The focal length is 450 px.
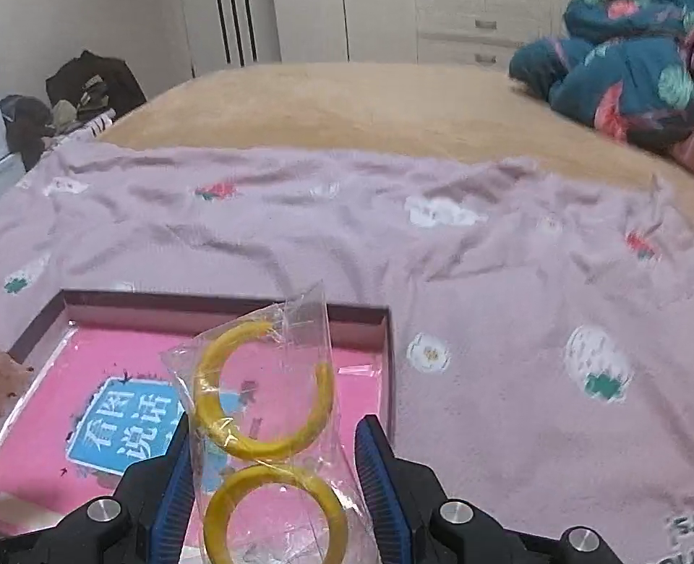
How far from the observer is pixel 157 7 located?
2.614 meters

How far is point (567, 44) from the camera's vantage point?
1.003 metres

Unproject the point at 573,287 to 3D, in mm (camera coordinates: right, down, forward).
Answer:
(223, 1, 395)

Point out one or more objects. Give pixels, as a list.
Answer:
- clear bag (277, 477)

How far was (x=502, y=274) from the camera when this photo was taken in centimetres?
41.6

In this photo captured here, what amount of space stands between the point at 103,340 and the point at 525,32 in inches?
104.25

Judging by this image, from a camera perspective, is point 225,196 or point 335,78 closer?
point 225,196

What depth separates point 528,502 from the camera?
23.5 cm

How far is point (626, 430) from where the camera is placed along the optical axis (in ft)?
0.871

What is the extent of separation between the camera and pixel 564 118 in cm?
98.5

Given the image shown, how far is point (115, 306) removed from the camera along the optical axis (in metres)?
0.358

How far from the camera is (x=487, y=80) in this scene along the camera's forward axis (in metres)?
1.302

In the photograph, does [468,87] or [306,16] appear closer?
[468,87]

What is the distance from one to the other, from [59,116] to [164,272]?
5.572 feet

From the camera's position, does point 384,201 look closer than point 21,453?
No

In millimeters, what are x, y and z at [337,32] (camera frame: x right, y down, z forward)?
(-3, -1448, 2287)

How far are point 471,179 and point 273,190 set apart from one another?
254 millimetres

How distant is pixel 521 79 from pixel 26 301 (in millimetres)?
1342
